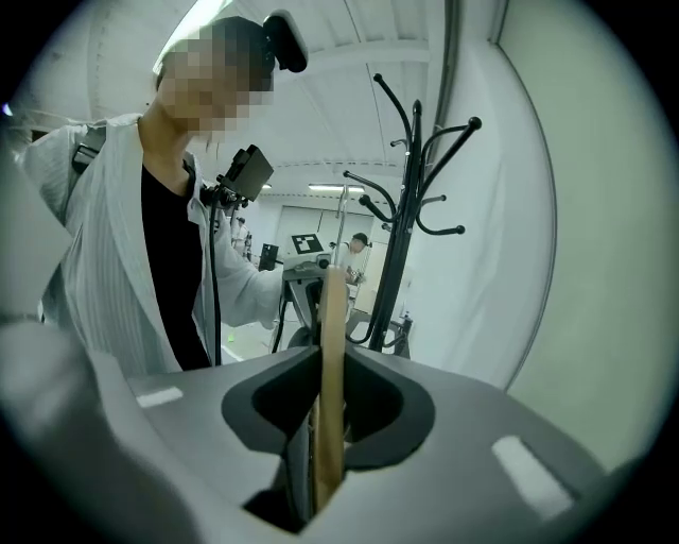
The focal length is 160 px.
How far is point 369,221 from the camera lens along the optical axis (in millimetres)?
4647

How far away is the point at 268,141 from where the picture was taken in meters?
2.330

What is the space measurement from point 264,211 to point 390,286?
630.8cm

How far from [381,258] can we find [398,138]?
281.5cm

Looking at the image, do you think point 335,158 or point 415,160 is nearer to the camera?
point 415,160

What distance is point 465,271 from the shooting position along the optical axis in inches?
21.15

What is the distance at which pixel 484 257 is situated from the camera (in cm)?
40.6

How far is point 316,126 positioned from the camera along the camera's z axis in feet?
6.099

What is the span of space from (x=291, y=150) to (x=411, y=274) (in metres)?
3.043

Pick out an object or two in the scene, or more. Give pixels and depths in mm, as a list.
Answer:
- coat rack (398, 213): 345 mm

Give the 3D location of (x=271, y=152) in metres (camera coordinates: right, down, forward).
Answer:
(-1.381, -2.379, 2.707)

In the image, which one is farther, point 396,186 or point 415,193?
point 396,186

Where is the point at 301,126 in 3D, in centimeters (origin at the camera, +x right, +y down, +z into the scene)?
(-54.8, -210.6, 188.6)

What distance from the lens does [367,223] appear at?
4668 millimetres

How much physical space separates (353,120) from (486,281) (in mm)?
2336

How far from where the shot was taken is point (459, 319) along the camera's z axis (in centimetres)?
48.1

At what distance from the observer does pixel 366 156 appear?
7.909 ft

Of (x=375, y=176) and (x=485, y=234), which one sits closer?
(x=485, y=234)
